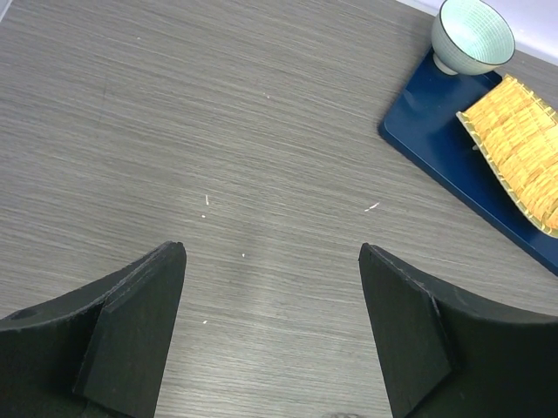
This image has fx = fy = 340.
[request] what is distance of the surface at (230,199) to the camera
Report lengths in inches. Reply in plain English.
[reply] That's 14.0 inches.
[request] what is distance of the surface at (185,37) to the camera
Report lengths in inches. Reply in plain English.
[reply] That's 15.4 inches.
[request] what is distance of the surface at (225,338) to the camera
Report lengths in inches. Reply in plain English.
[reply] That's 12.5 inches.
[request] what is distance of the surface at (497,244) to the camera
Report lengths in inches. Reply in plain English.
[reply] That's 16.9 inches.
